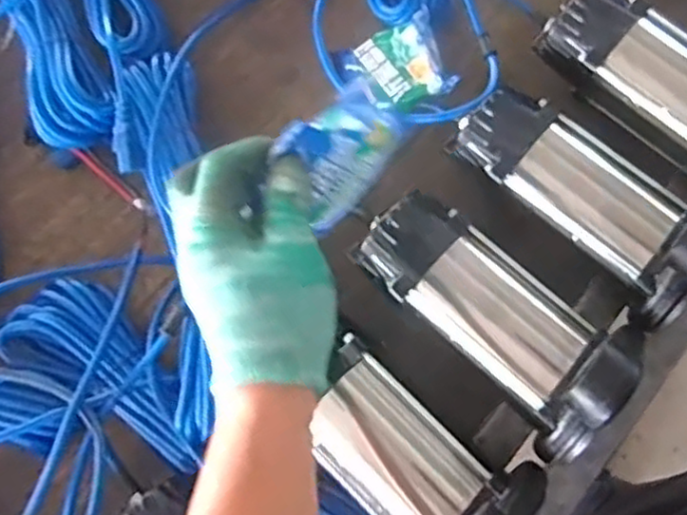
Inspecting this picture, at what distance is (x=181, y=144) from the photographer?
651 mm

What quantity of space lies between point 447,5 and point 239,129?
22.9cm

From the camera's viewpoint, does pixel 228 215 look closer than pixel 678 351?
Yes

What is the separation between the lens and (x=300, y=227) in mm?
388

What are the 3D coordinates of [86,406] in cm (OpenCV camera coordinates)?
(-19.2, 11.0, 62.2)

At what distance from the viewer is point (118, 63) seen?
67.0 cm

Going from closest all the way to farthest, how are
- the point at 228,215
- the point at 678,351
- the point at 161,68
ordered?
the point at 228,215 → the point at 678,351 → the point at 161,68

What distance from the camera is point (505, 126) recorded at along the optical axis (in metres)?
0.552

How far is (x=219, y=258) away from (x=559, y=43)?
37.6 cm

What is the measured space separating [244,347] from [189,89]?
0.368 metres

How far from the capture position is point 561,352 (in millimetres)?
538

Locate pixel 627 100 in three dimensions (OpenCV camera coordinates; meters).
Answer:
(0.252, -0.138, 0.567)

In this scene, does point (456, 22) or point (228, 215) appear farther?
point (456, 22)

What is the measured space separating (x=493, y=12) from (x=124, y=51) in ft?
1.156

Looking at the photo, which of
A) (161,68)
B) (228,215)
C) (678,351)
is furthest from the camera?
(161,68)

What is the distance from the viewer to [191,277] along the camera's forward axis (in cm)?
38.2

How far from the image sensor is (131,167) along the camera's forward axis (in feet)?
2.135

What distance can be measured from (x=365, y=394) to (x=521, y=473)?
0.139 meters

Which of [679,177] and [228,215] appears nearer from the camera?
[228,215]

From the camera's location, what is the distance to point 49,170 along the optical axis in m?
0.724

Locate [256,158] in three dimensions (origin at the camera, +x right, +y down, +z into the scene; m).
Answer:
(-0.046, -0.056, 0.395)

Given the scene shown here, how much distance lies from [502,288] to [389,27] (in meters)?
0.283

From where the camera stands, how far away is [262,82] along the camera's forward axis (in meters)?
0.679
